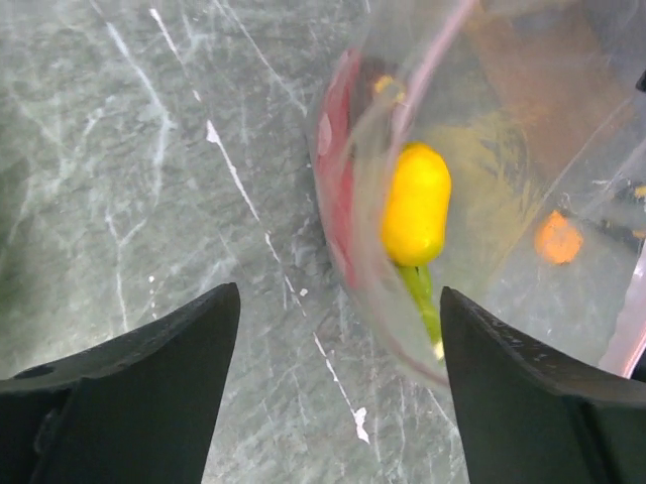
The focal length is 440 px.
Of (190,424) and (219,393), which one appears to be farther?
(219,393)

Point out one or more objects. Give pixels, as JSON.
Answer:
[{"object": "bag", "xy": [536, 162]}]

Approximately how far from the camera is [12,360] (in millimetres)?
323

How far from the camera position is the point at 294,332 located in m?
0.39

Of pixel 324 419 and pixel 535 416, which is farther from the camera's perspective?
pixel 324 419

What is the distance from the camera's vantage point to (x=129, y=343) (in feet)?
0.31

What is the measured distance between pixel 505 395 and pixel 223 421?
324 mm

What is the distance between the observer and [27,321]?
32.9 centimetres

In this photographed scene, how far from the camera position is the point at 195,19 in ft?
1.34

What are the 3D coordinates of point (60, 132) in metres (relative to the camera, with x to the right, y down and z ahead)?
(-0.206, -0.086, 0.357)

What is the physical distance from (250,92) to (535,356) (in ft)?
1.27

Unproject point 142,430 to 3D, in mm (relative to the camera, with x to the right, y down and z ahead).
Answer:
(-35, 36, 86)

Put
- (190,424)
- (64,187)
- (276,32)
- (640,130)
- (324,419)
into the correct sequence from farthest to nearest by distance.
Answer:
(276,32), (324,419), (64,187), (640,130), (190,424)

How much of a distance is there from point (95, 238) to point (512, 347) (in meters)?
0.34

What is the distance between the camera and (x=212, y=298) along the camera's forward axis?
0.423 feet

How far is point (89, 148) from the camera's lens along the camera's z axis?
1.189 feet

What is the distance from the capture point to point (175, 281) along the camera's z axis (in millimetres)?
367

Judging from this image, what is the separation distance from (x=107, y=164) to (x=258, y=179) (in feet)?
0.40
